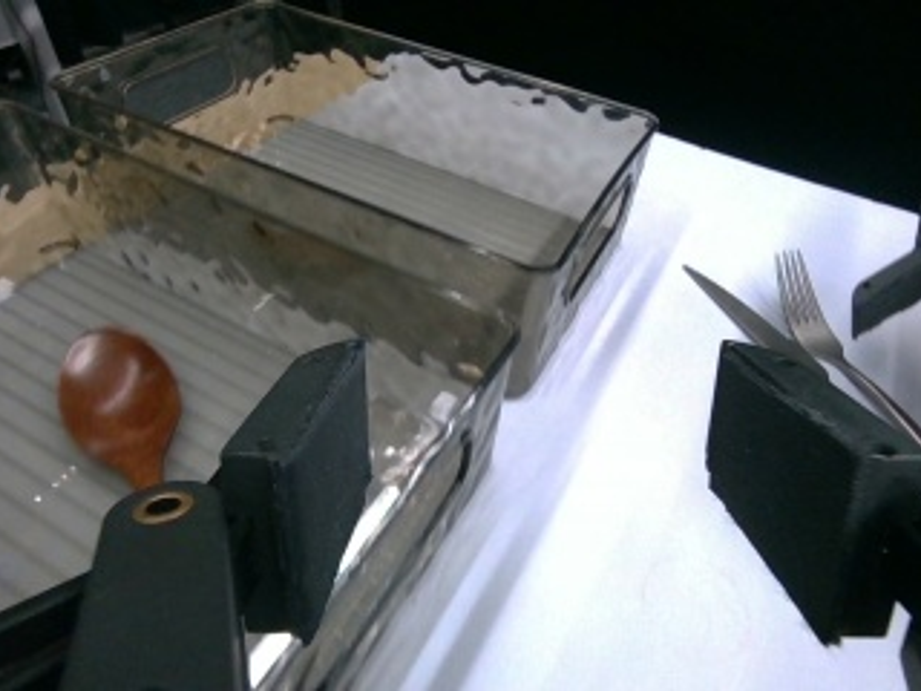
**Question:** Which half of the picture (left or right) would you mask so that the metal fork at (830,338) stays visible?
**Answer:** left

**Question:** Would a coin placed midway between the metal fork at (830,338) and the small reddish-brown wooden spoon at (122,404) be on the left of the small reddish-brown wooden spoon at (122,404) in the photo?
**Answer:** no

